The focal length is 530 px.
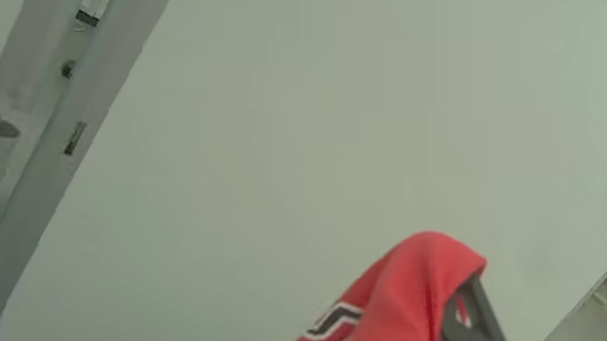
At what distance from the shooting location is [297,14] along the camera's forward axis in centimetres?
51.6

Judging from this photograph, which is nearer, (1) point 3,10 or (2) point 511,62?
(1) point 3,10

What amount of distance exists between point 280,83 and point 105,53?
6.04 inches

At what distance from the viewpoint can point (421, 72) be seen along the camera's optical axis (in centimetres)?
59.0

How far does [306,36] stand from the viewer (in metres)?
0.531

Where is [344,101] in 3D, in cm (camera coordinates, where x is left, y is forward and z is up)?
(-4.6, 58.0, 7.5)

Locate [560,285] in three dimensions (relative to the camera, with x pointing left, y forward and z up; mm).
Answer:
(-509, 952, -228)

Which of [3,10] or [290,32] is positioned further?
[290,32]

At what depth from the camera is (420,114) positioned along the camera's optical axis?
620 millimetres

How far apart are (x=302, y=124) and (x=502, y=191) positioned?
1.134ft

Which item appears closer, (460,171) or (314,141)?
(314,141)

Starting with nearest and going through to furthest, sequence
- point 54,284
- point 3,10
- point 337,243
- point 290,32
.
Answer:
1. point 3,10
2. point 290,32
3. point 54,284
4. point 337,243

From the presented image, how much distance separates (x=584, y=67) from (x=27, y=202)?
2.184 feet

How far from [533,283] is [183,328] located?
0.621 meters

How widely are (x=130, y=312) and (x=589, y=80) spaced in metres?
0.664

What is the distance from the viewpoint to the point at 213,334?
27.80 inches

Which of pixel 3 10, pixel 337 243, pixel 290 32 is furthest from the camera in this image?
pixel 337 243

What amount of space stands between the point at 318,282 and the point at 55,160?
0.345 m

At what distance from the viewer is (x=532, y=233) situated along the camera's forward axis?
32.51 inches

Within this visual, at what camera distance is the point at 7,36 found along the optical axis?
0.465 m

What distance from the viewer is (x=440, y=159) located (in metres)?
0.667

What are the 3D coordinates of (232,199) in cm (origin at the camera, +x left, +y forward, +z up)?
(7.6, 60.3, -3.3)

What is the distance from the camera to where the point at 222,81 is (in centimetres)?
53.1
